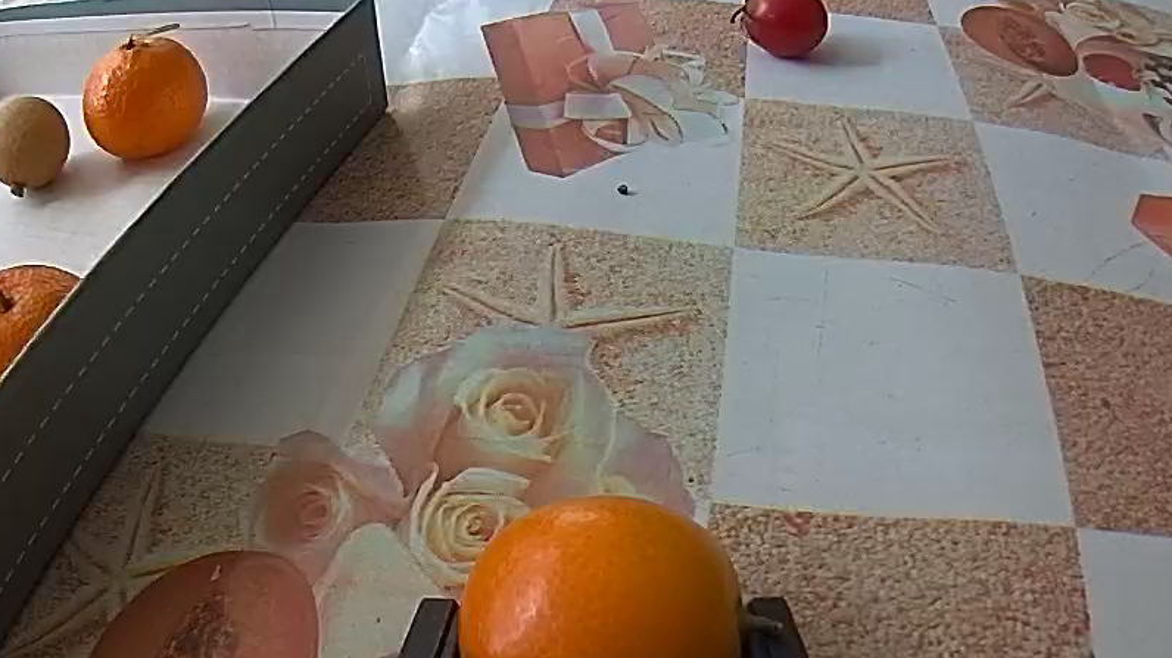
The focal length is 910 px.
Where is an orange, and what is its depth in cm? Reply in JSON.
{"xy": [601, 617], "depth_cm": 9.9}
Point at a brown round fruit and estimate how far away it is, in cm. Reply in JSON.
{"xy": [28, 139], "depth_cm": 20.1}
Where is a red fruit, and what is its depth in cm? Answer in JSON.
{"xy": [781, 12], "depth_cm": 23.7}
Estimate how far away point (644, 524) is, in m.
0.107
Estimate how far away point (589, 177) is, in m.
0.205
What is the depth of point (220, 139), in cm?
16.3
